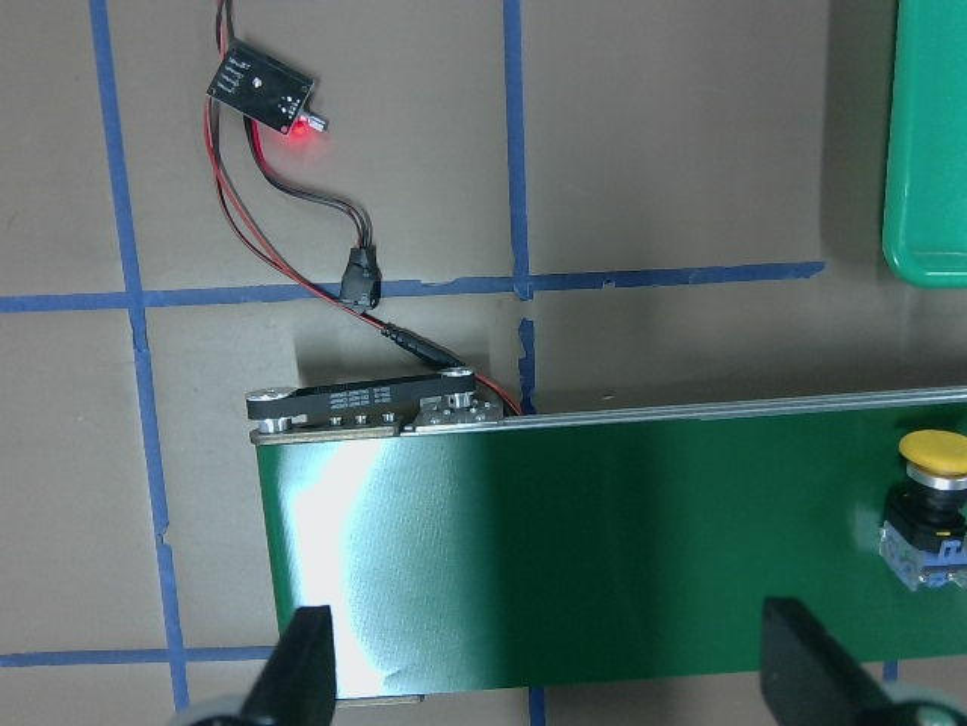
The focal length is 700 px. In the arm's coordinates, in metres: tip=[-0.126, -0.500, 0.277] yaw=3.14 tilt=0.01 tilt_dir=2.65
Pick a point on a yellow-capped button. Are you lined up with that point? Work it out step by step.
Yellow-capped button: pixel (939, 452)
Spot straight below the gripper: (510, 426)
Error right in the image ≈ 0.220 m
Error up in the image ≈ -0.016 m
Image right, in the arm's axes = (cos(yaw), sin(yaw)) = (cos(3.14), sin(3.14)) = (-1.000, 0.002)
Image up, in the arm's axes = (-sin(yaw), cos(yaw)) = (-0.002, -1.000)
Move = error right × image right + error up × image up = 0.220 × (-1.000, 0.002) + (-0.016) × (-0.002, -1.000) = (-0.220, 0.016) m
Target = tip + move = (-0.126, -0.500) + (-0.220, 0.016) = (-0.346, -0.484) m
Length of the move = √((-0.220)² + 0.016²) = 0.221 m
Lined up (within 0.02 m)? 0.221 ≥ 0.02, so no
